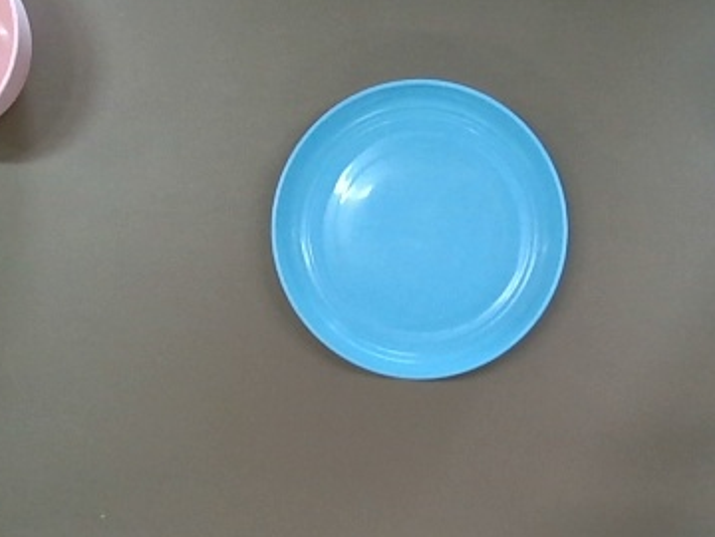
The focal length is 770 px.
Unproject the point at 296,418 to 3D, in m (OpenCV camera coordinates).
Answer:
(-0.043, 0.110, 0.556)

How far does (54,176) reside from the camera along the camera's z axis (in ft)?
1.879

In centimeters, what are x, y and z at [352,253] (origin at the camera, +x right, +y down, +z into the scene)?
(-0.3, -0.9, 54.6)

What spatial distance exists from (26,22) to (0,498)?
1.108 ft

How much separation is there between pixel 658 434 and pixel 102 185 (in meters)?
0.435

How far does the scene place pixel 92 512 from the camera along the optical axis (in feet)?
1.880

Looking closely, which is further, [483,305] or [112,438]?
[112,438]

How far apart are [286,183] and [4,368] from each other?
0.823 ft

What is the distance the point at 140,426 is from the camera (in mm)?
568

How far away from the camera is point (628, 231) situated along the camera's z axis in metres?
0.531

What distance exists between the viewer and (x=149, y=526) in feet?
1.866

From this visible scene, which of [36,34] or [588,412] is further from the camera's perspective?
[36,34]

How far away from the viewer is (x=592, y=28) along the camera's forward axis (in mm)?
533

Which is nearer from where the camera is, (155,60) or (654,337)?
(654,337)

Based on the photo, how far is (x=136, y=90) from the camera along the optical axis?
22.28 inches

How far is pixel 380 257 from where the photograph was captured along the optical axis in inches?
21.42

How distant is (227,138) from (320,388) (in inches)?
7.40

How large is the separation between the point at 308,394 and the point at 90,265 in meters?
0.182

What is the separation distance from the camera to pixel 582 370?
0.535 metres

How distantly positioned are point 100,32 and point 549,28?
0.311 metres

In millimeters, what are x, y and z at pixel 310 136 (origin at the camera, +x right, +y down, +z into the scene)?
(-30, -88, 536)
